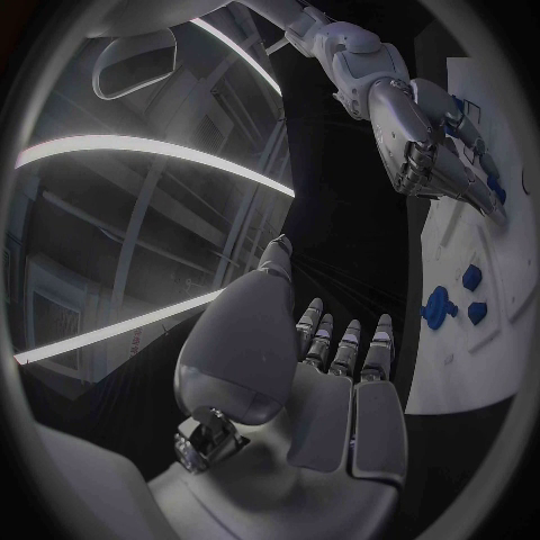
**What's farther from the viewpoint: the spot at pixel 227,105 or the spot at pixel 178,126?
A: the spot at pixel 178,126
B: the spot at pixel 227,105**
B

**What's farther from the viewpoint: the spot at pixel 198,133 or the spot at pixel 177,122?
A: the spot at pixel 177,122
B: the spot at pixel 198,133**
B

**So how far is the spot at pixel 179,165 from the spot at pixel 178,126?
A: 53 cm
B: 105 cm
C: 27 cm
D: 14 cm**
A

**Estimate the camera's range to the spot at pixel 161,250.
A: 98 cm
B: 26 cm
C: 51 cm
D: 190 cm**
D

**Report the depth value at the spot at pixel 179,165.
A: 307 cm
B: 106 cm
C: 181 cm
D: 523 cm**
C

**Give me the range from the camera to the spot at pixel 210,114.
A: 420 cm
B: 196 cm**
B

**What's the length of the vector from the spot at pixel 227,105 to the spot at pixel 198,133?
A: 74 cm
B: 36 cm**
A

**Estimate, in the real 3D scene, the distance from the spot at pixel 161,250 to the spot at pixel 210,114.
A: 852 cm
B: 197 cm
C: 1771 cm
D: 410 cm**
B

